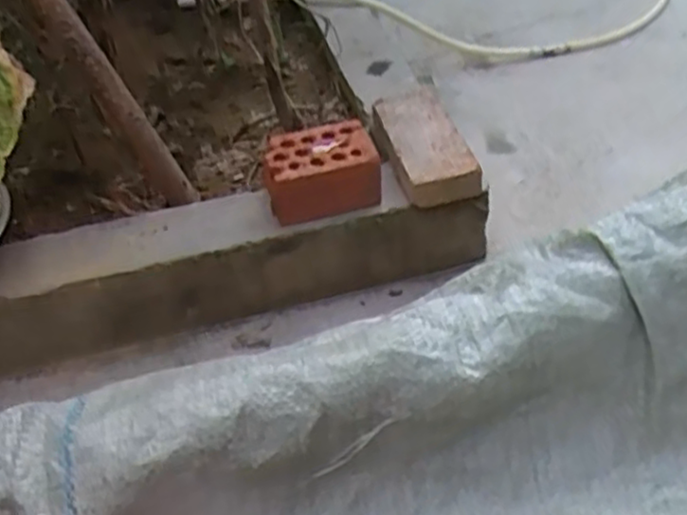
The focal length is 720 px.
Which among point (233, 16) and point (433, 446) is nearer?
point (433, 446)

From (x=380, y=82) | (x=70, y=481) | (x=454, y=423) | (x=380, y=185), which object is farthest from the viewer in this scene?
(x=380, y=82)

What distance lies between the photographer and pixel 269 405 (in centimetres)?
36.1

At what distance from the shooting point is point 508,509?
387mm

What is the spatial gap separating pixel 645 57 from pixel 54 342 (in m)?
1.300

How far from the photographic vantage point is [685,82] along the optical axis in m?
1.524

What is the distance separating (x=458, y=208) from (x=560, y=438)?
2.225 feet

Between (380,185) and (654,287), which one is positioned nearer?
(654,287)

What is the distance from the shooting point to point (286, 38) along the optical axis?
1.426 metres

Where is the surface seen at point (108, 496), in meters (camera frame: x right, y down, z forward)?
(-0.111, 0.112, 0.336)

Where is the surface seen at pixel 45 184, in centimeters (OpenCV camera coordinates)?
(-45.7, -11.2, 110.4)

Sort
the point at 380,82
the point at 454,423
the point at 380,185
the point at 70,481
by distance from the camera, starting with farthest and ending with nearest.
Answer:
the point at 380,82 → the point at 380,185 → the point at 454,423 → the point at 70,481

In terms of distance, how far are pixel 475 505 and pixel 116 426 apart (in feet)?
0.640

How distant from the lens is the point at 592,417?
1.334ft

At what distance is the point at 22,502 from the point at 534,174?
1124 millimetres

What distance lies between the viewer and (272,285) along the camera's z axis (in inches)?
42.50

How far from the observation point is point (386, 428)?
374 mm

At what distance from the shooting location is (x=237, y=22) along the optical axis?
1.332 m

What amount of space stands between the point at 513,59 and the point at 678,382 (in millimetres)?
1278

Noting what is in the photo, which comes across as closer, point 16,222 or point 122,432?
point 122,432

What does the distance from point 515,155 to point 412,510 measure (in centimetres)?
103.6

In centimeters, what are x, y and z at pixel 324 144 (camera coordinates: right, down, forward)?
(-2.6, -15.7, 100.2)

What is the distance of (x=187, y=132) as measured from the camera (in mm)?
1229
